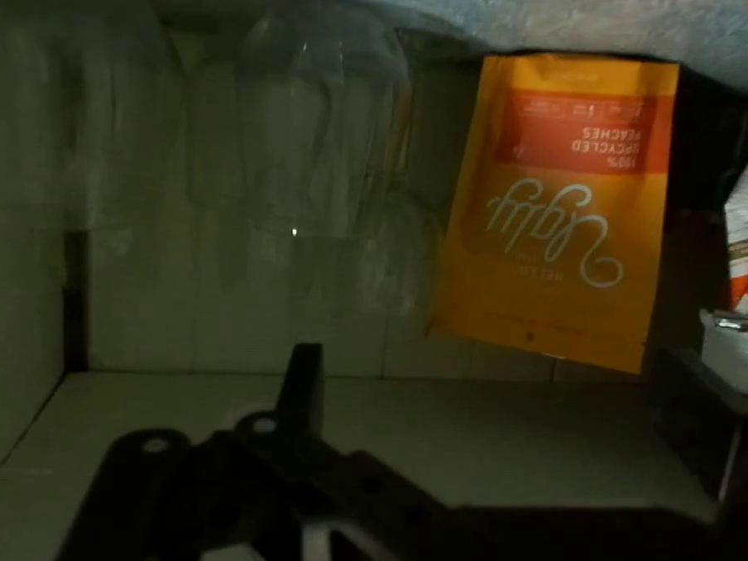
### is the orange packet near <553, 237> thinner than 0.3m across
Yes.

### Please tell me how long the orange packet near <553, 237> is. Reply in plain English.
Approximately 0.176m.

